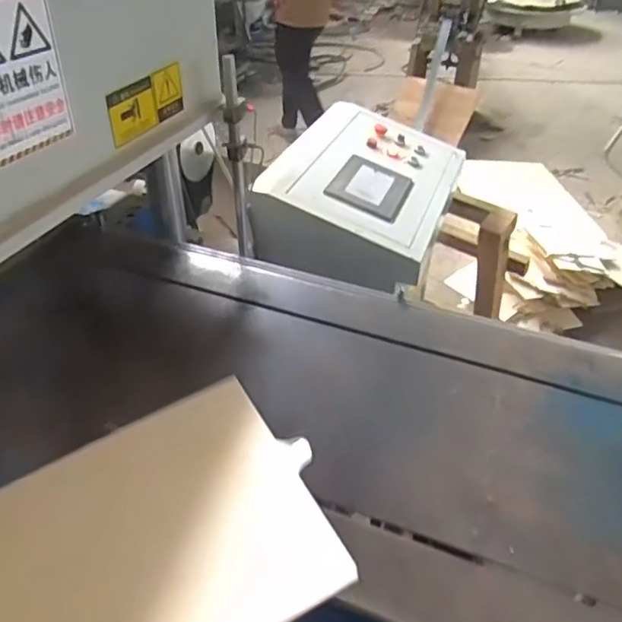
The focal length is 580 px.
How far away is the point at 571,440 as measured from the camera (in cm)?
73.0

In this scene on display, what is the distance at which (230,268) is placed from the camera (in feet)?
3.36

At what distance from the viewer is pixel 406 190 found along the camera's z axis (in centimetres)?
142.4

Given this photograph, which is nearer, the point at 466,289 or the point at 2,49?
the point at 2,49

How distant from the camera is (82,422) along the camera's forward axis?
2.640 ft

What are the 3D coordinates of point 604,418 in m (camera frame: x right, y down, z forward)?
(0.382, 0.140, 0.756)

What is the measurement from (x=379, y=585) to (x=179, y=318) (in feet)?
1.70

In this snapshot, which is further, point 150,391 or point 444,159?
point 444,159

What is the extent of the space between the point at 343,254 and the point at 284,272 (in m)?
0.28

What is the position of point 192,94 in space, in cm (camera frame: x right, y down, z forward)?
(-20.0, -36.5, 98.3)

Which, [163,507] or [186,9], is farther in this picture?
[186,9]

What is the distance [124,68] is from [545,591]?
93.4cm

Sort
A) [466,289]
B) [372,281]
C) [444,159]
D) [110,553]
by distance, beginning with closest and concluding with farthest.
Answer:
1. [110,553]
2. [372,281]
3. [444,159]
4. [466,289]

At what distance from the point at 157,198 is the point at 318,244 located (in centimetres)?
35.8

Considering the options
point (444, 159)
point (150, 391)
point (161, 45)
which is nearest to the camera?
point (150, 391)

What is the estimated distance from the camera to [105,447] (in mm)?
564

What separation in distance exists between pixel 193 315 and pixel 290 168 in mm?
551

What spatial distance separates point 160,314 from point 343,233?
48.9 centimetres

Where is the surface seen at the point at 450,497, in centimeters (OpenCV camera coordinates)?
(16.2, 21.7, 67.7)

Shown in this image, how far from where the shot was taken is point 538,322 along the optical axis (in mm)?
2456

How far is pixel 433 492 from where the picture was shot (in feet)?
2.26

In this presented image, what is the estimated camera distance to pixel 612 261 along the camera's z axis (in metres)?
2.56

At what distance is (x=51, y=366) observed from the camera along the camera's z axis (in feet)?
2.78
